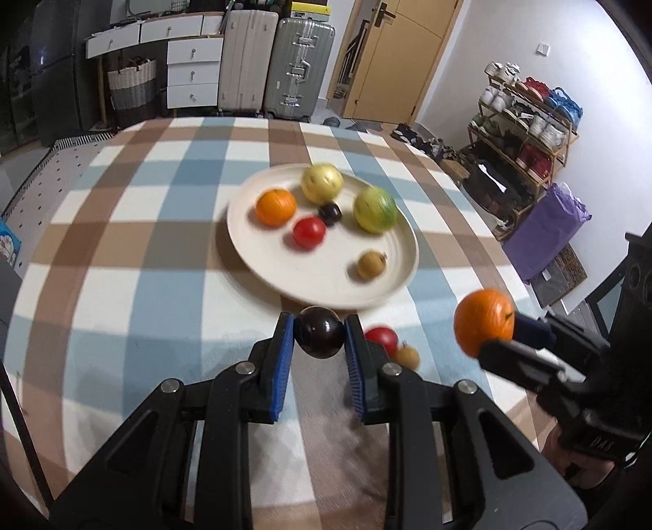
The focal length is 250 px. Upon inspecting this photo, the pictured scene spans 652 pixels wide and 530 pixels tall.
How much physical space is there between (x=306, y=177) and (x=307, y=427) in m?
0.241

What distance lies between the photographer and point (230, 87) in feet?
4.108

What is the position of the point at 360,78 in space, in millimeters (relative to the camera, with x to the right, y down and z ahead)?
(333, -1404, 1609)

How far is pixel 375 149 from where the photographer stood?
1.551ft

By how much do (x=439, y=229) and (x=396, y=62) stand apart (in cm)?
205.1

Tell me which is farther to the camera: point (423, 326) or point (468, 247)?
point (468, 247)

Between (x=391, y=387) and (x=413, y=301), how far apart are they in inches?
7.25

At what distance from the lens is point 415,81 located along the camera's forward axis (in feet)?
5.914

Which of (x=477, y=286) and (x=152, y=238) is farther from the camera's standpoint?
(x=477, y=286)

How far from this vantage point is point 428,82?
1.833 m

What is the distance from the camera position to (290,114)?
1.483 meters

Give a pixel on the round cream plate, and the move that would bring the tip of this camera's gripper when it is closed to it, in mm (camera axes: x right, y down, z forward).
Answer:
[391,288], offset (68, -5, 95)

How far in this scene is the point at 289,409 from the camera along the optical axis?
15.3 centimetres

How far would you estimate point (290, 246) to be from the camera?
0.805 ft

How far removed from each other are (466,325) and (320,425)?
0.120m

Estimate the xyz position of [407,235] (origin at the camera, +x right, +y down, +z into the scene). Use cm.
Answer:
(10.1, -2.3, 27.4)

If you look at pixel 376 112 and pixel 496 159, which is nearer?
pixel 496 159

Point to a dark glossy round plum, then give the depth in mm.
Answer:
[319,332], 111 mm

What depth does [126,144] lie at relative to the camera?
30.8 cm
